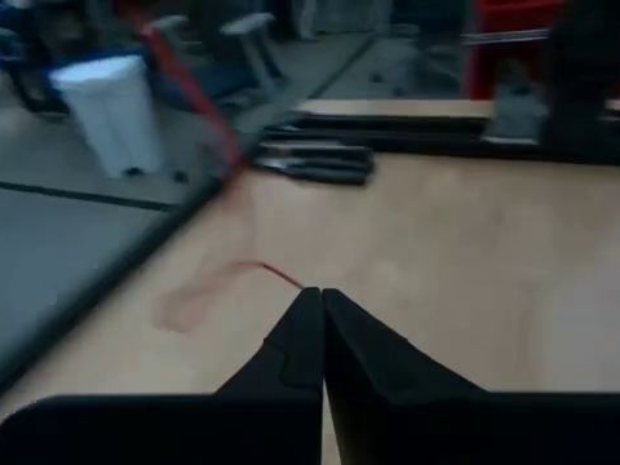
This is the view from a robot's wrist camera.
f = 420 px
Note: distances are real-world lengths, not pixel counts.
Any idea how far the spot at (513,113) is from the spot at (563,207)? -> 16.5 cm.
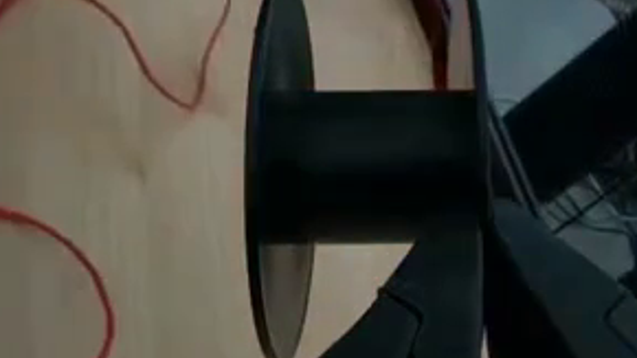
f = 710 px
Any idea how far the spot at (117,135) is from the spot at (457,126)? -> 19.2 cm.
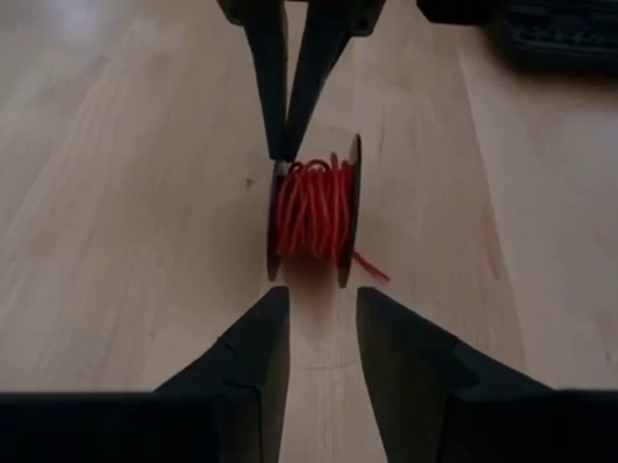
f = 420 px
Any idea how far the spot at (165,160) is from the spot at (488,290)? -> 19.0 cm.
